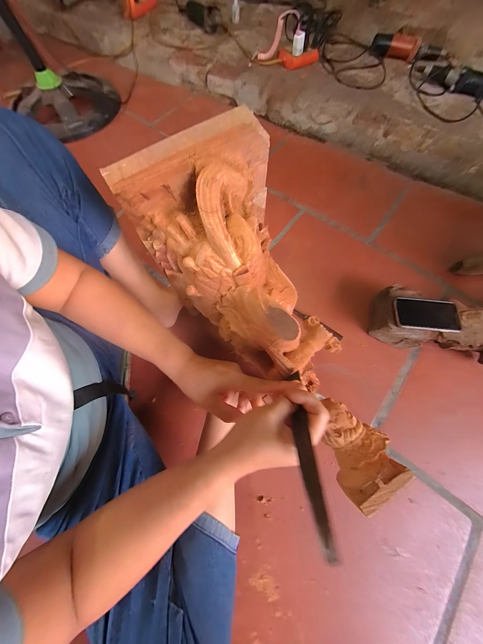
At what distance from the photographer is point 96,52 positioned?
40.71 inches

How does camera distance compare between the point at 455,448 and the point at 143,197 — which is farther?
the point at 455,448

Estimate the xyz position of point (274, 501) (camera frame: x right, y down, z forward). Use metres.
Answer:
(0.072, 0.393, 0.470)

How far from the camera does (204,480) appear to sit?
0.209 m

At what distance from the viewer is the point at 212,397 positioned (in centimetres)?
26.6

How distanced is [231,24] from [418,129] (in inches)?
42.07

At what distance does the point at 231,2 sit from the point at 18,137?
5.130 feet

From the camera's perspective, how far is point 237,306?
33.3 centimetres

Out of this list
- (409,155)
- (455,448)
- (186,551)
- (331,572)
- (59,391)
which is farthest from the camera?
(409,155)

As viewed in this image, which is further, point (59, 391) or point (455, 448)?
point (455, 448)

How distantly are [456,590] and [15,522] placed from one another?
74.2 cm

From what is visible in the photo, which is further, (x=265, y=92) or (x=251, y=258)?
(x=265, y=92)

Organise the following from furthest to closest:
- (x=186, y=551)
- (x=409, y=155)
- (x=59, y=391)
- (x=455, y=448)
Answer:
(x=409, y=155)
(x=455, y=448)
(x=186, y=551)
(x=59, y=391)

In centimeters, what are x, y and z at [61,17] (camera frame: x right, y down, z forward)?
(-87.3, -147.7, 104.0)

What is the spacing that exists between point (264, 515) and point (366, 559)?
0.709 feet

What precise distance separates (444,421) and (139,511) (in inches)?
26.63

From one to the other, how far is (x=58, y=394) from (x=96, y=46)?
5.461ft

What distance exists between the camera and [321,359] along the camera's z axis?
0.573m

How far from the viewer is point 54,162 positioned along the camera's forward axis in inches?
11.69

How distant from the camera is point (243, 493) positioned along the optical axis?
47.7 centimetres

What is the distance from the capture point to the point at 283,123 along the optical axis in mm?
879

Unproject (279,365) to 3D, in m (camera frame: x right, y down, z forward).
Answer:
(0.051, 0.059, 0.288)

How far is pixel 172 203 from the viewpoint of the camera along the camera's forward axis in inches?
11.63
